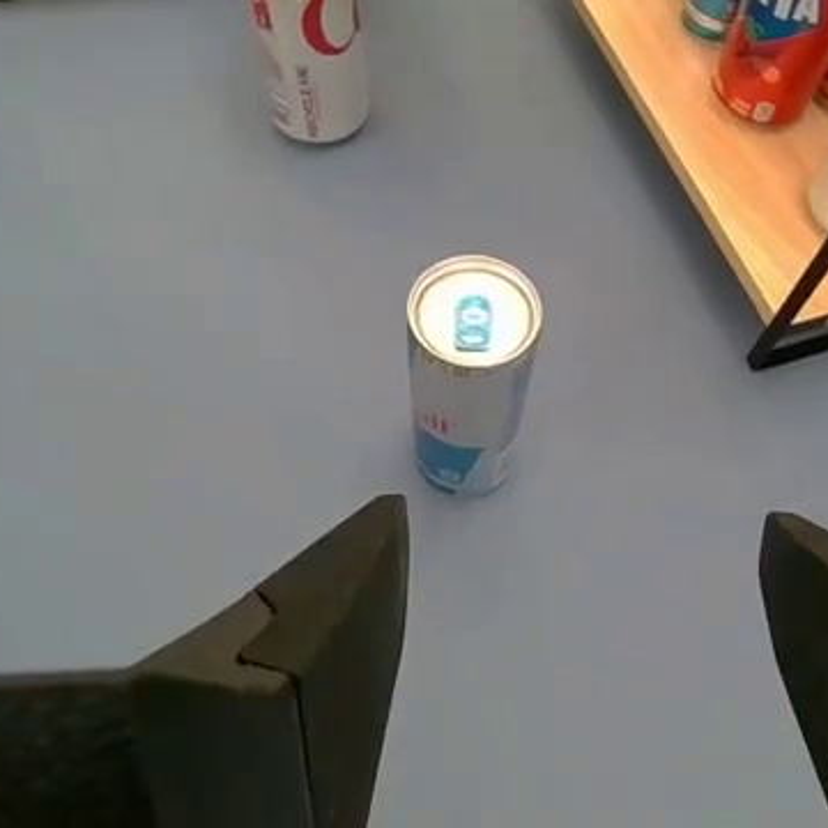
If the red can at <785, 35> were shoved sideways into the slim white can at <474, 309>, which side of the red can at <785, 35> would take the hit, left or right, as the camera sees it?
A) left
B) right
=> A
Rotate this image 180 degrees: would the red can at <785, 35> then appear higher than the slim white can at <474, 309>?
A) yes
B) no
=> B
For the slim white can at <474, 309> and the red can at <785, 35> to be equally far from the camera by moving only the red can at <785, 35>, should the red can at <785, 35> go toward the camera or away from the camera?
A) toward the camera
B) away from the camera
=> A
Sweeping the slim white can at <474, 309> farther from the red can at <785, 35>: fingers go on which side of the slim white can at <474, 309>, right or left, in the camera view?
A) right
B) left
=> A
